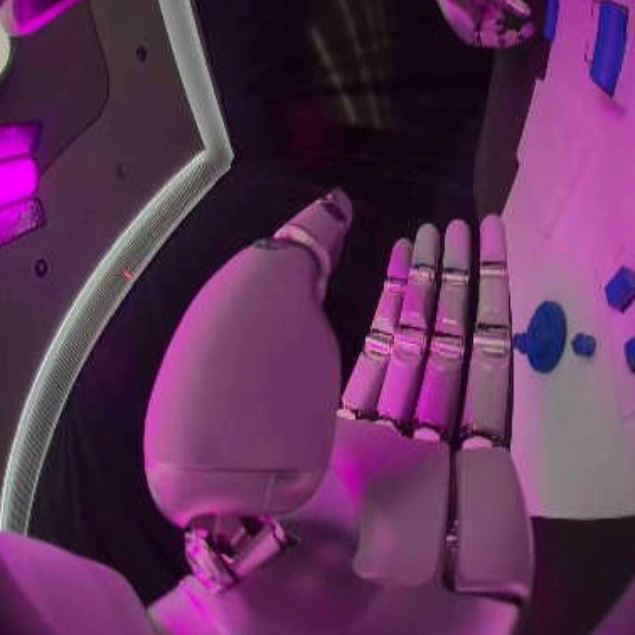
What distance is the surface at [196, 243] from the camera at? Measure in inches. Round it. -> About 45 inches from the camera.
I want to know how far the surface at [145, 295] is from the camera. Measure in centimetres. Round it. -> Around 109 centimetres.
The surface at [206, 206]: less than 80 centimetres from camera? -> Nope
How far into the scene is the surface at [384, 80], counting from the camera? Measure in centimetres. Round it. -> Around 69 centimetres.
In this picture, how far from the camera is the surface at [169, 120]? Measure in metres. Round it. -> Approximately 1.02 metres.
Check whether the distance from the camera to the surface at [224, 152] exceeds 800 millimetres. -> Yep
